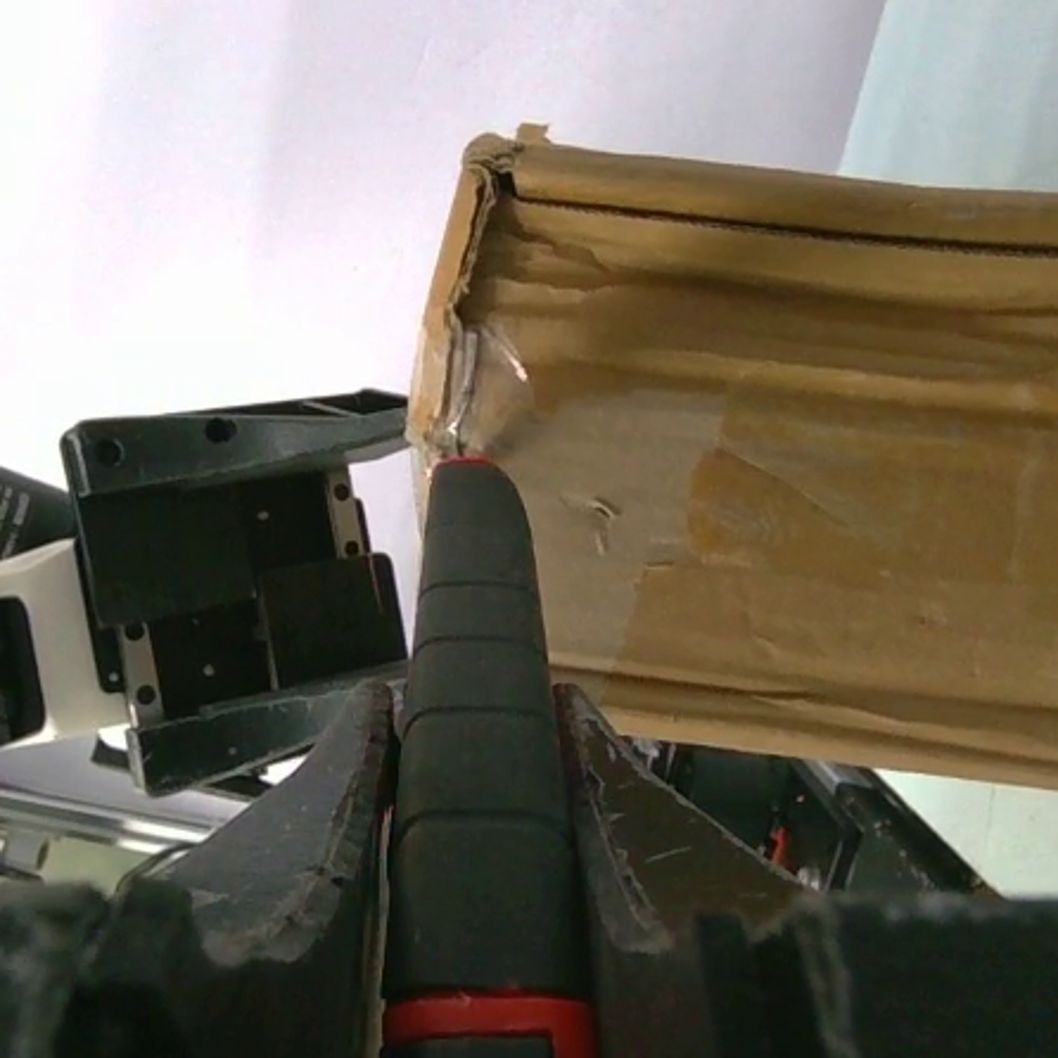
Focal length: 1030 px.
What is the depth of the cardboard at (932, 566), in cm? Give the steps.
Real size ≈ 11.9 cm
Edges: (919, 770), (958, 193)
Size in the image = sqrt((958 - 919)^2 + (770 - 193)^2) = 578 px
Distance from the camera = focal length * real size / size in the image = 1030 * 11.9 / 578 = 21.2 cm
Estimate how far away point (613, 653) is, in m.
0.23
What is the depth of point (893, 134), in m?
0.68
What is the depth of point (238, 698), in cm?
32.4
